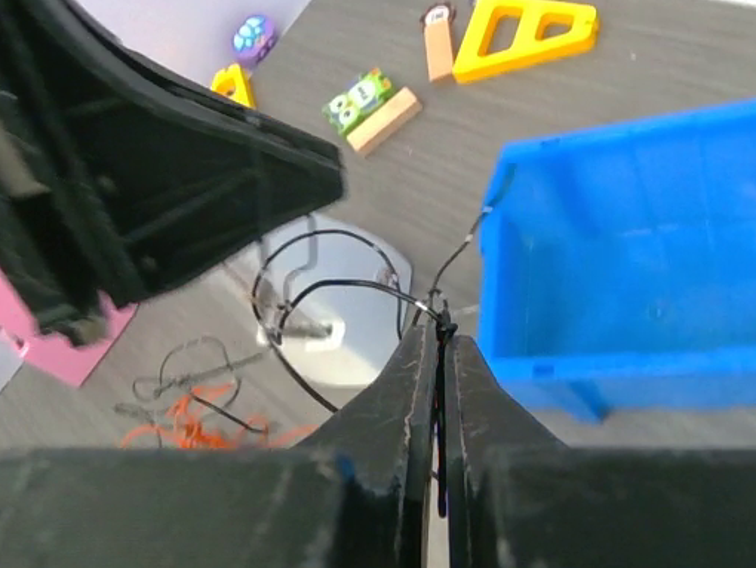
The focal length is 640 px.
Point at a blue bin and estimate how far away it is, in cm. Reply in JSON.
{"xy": [709, 278], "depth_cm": 42.5}
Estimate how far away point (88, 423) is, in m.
0.606
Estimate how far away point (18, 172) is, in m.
0.153
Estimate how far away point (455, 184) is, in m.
0.550
